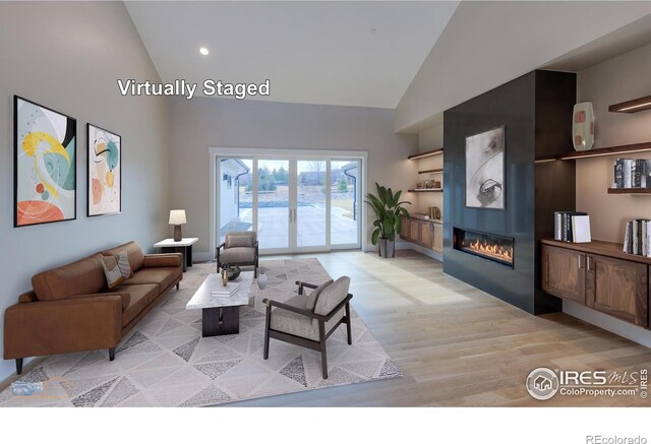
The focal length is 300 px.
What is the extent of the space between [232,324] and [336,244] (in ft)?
16.2

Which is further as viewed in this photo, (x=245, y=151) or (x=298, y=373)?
(x=245, y=151)

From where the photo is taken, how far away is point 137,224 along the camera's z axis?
17.1 ft

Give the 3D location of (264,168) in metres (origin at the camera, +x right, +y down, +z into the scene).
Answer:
(-1.49, -1.33, 7.31)

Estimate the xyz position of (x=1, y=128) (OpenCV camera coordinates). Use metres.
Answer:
(-2.67, -0.77, 2.44)

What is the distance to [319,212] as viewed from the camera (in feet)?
25.4

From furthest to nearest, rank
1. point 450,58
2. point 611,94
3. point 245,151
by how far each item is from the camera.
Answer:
point 245,151 → point 450,58 → point 611,94

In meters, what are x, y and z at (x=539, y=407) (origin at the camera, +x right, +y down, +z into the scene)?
(1.51, 1.31, 2.09)

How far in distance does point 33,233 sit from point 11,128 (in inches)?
37.3

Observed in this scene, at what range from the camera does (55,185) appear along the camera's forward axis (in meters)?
3.09

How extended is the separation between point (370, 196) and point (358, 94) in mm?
2474

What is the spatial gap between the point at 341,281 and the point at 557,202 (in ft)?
10.2

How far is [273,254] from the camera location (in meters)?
7.50

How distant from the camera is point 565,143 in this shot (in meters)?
3.73

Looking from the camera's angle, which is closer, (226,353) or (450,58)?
(226,353)

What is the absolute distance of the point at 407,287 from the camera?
487cm

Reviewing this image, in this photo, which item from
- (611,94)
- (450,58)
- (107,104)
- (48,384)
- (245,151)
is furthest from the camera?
(245,151)

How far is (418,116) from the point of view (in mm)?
6523

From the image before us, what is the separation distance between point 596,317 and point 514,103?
281 centimetres

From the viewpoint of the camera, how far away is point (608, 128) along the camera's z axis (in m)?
3.36

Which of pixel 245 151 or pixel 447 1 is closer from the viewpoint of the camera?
pixel 447 1

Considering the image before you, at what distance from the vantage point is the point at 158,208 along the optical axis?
614 cm

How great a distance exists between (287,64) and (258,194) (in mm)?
2968
